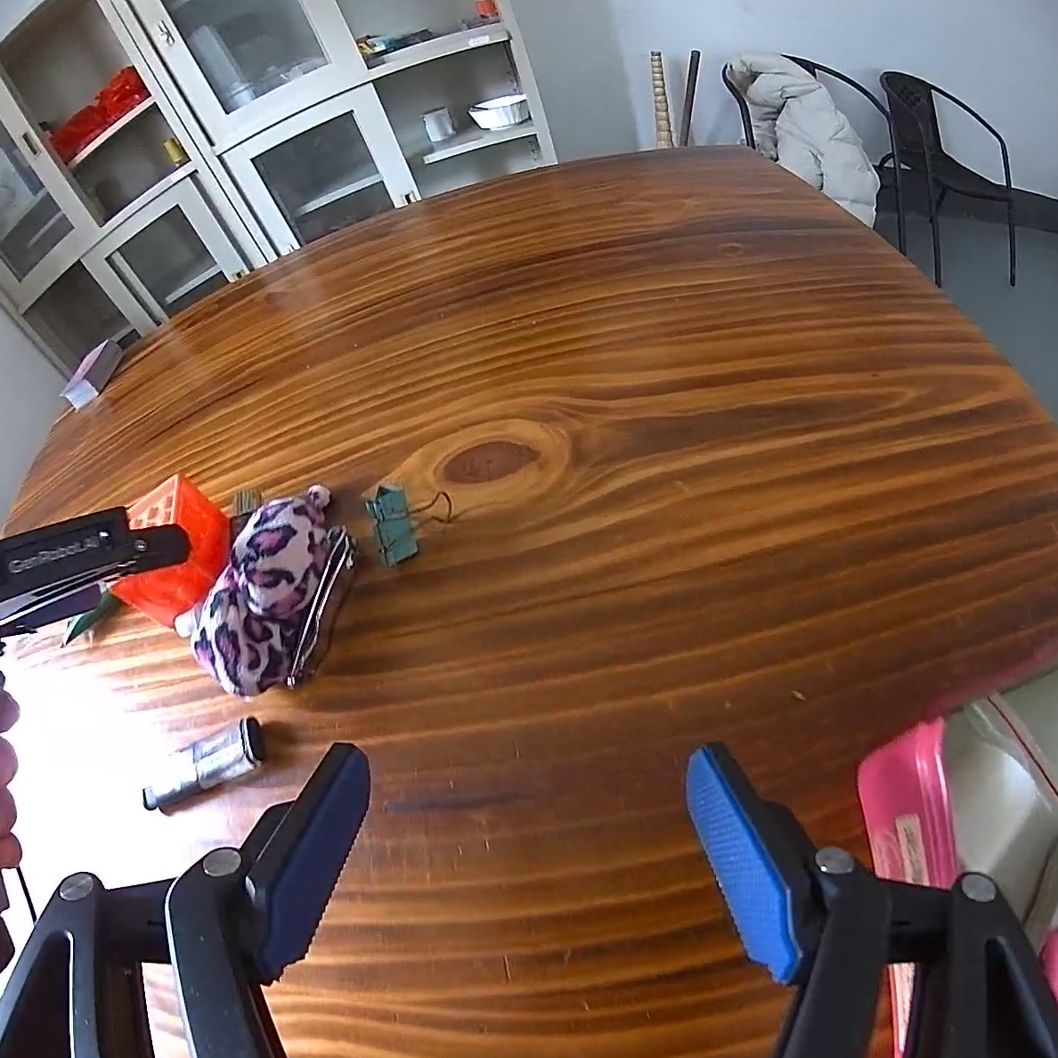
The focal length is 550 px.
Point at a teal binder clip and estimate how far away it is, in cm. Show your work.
Location: (392, 525)
Opposite edges: (381, 485), (402, 562)
Apparent size = sqrt((402 - 381)**2 + (562 - 485)**2) = 80 px
Actual size ~ 3.5 cm
Distance from the camera = focal length * actual size / apparent size = 550 * 3.5 / 80 = 24.1 cm
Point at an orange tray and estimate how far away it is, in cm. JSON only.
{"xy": [207, 533], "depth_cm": 24.8}
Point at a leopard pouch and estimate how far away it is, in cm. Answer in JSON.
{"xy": [272, 597], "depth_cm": 19.7}
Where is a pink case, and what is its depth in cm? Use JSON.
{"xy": [908, 810], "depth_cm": 11.5}
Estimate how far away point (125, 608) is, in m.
0.28
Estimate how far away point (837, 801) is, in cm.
15.6
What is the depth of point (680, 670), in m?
0.19
